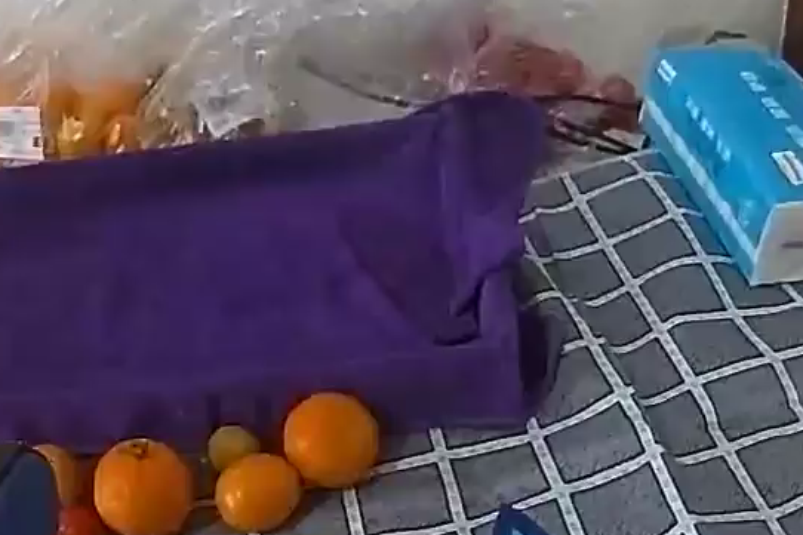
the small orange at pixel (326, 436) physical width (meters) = 0.04
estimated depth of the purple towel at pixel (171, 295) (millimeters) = 470
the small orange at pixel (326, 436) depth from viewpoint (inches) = 14
